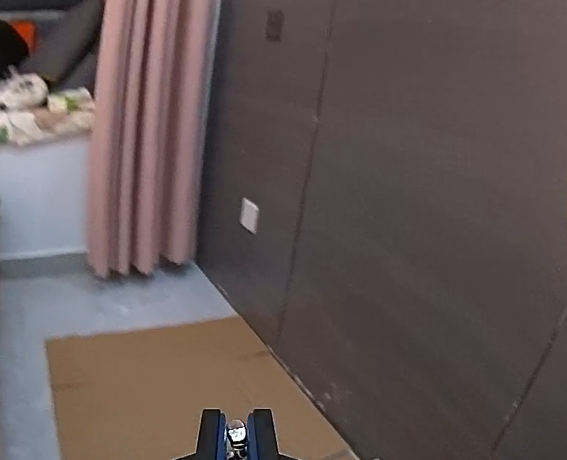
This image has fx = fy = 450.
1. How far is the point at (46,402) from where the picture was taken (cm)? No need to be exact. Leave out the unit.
98
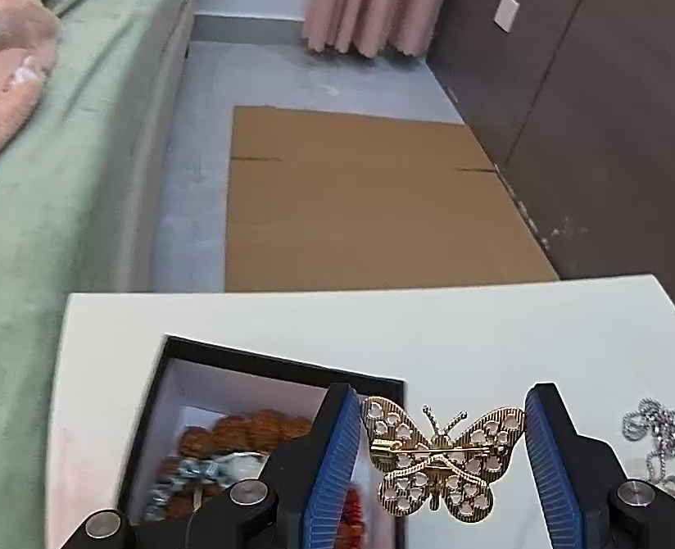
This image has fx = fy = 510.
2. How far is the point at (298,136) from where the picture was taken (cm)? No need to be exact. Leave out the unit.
122
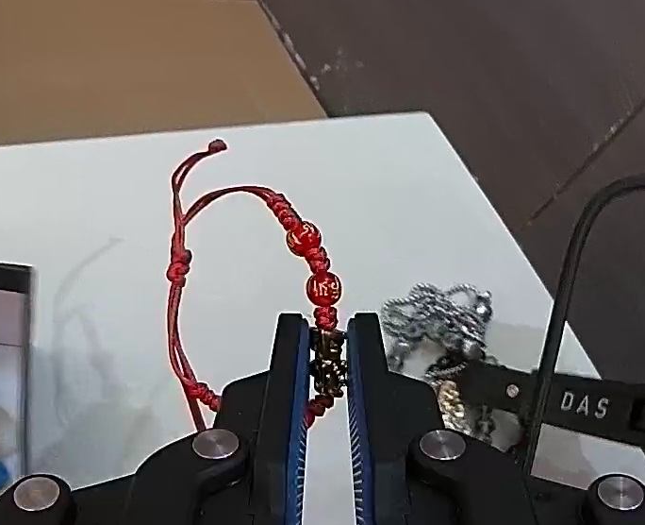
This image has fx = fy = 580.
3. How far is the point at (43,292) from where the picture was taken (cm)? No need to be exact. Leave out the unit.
21
